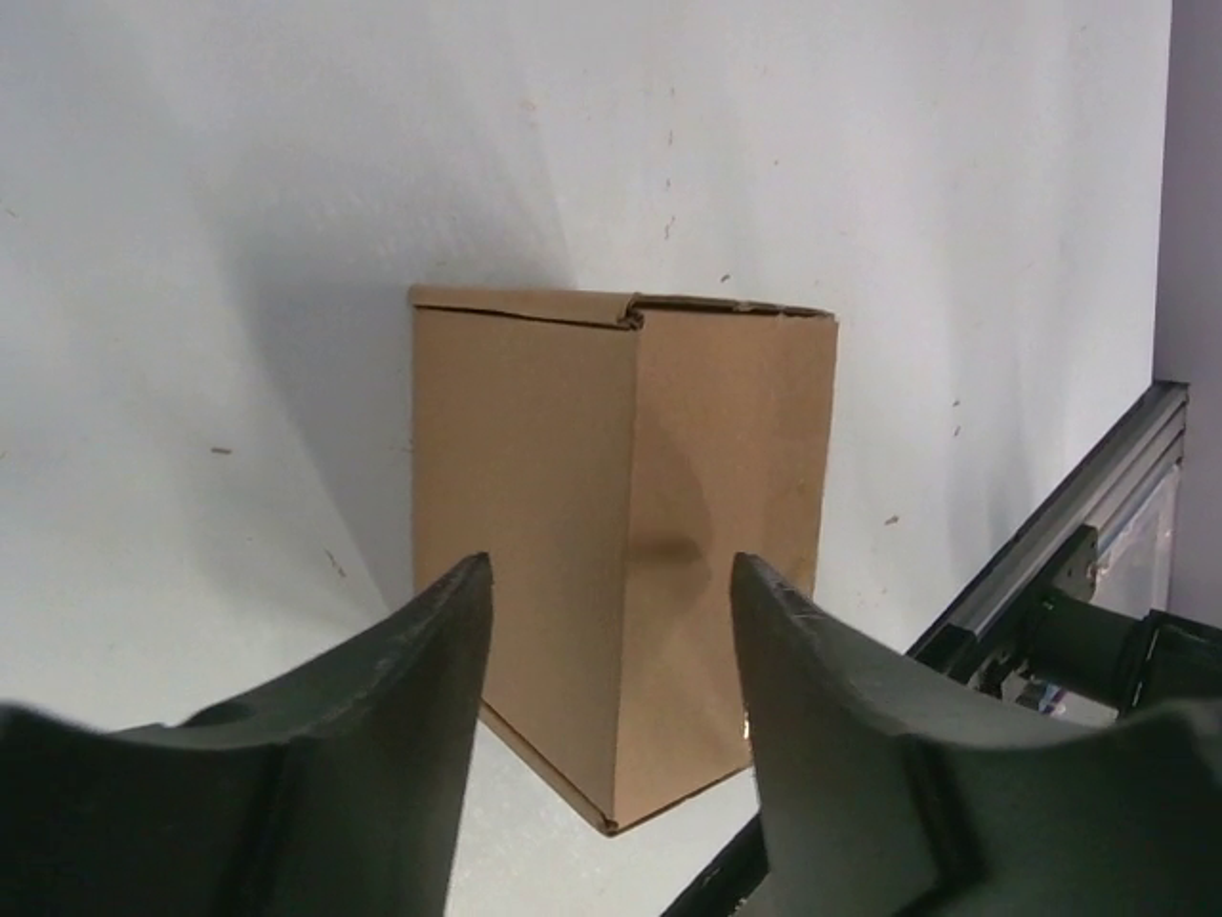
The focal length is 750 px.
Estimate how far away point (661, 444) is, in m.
0.15
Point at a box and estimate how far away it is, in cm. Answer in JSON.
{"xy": [617, 440], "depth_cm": 14.5}
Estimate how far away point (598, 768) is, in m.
0.16
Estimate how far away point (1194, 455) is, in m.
0.69
